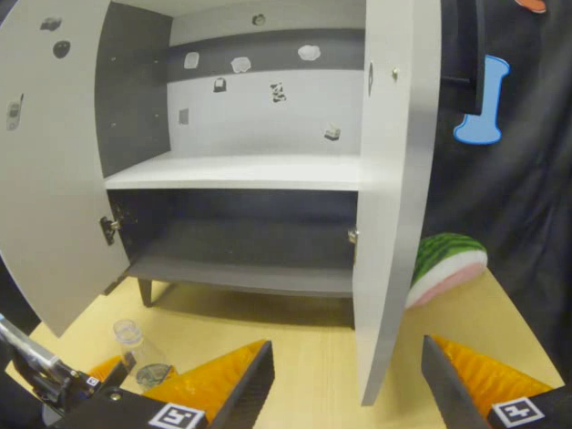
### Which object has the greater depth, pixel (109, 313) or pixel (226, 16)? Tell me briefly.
Pixel (109, 313), by depth.

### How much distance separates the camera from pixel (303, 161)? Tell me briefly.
Approximately 53.4 centimetres.

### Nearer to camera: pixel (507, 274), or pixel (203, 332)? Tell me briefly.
The closer one is pixel (203, 332).

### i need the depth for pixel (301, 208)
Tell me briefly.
Maybe 74.0 centimetres.

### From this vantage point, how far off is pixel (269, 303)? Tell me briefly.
The depth is 68.2 centimetres.

